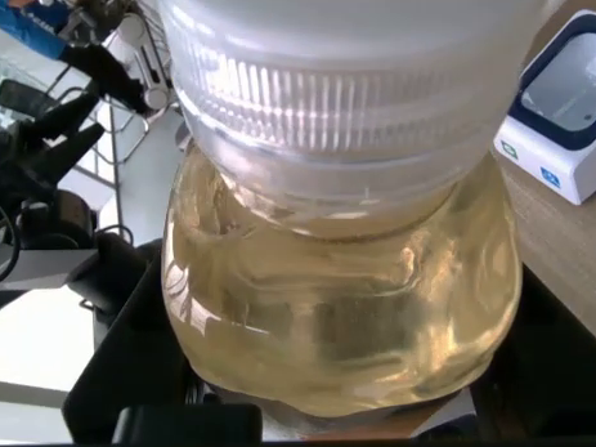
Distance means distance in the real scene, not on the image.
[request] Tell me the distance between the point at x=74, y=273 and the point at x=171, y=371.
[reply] 17.8 in
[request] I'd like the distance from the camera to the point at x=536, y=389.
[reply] 2.7 in
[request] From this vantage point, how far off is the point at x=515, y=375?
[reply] 2.9 in
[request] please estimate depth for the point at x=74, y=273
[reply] 18.2 in
